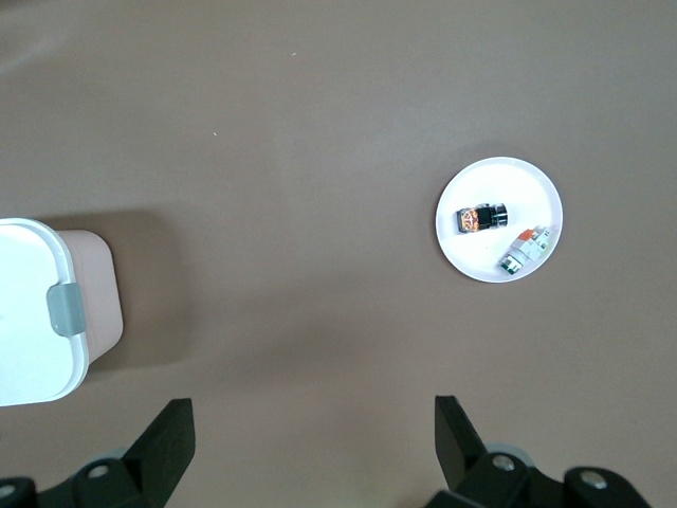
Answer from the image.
The large white rounded-rectangular plastic box at x=59, y=301 remains still. In the picture, must the white plate at x=513, y=182 travel down or up to get to it?
=> down
In the picture, would the white plate at x=513, y=182 be moved right or left to get to the large white rounded-rectangular plastic box at x=59, y=301?
=> left
The white plate at x=513, y=182 narrower than 100 mm?
=> No
